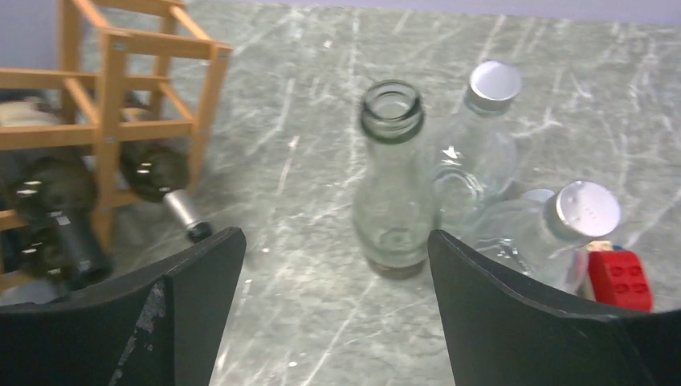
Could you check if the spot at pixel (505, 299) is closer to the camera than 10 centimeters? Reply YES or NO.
YES.
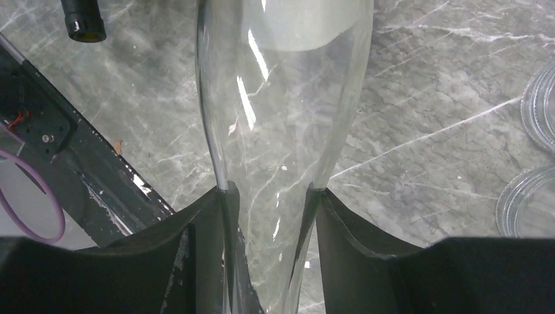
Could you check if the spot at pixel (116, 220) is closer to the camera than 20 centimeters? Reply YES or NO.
NO.
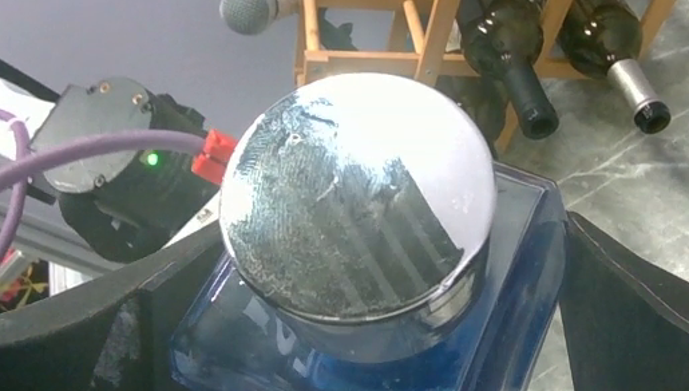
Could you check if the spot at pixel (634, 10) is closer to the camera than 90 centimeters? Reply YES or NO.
YES.
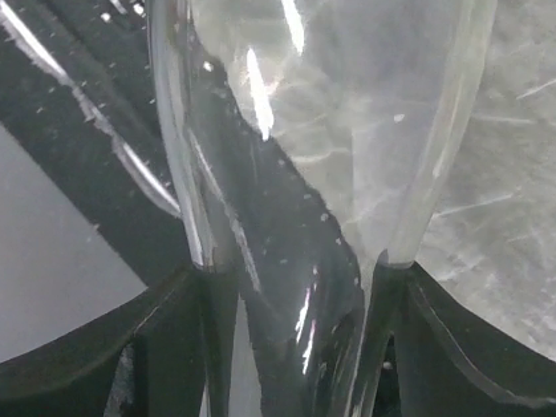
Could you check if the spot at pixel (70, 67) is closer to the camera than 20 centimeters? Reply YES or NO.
NO.
